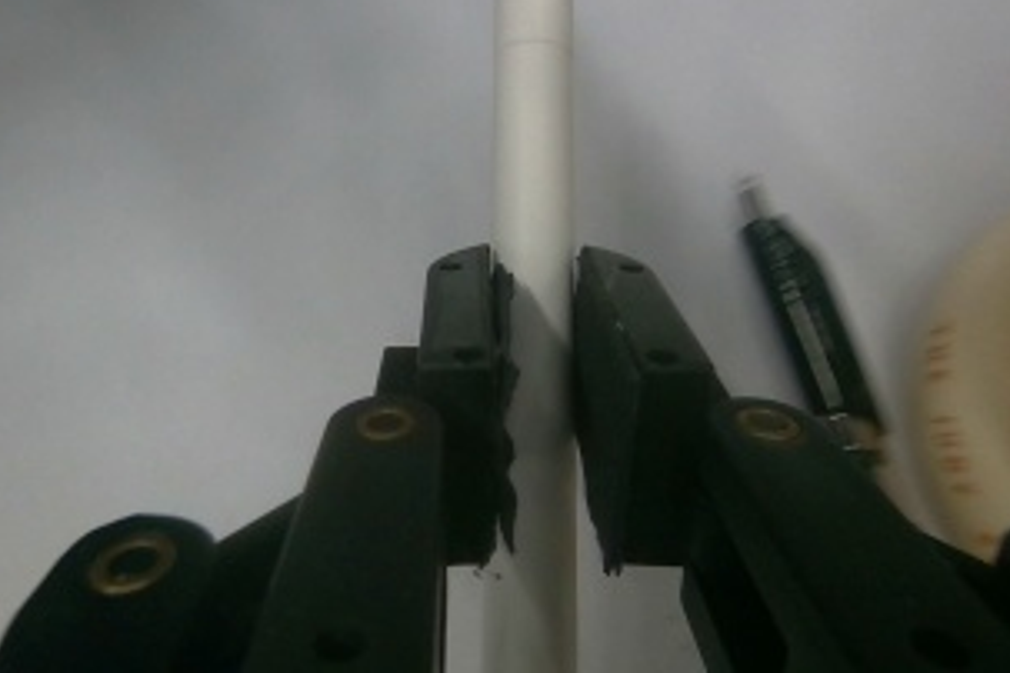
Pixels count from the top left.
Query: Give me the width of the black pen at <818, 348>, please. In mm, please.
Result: Roughly 12 millimetres.
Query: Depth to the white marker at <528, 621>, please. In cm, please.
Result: Roughly 8.0 centimetres.
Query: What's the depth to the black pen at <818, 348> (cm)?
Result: Roughly 14.8 centimetres.
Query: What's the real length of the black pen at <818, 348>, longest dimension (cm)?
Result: Roughly 6.5 centimetres.
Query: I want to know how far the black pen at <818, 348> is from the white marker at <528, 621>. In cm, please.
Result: Roughly 9.7 centimetres.
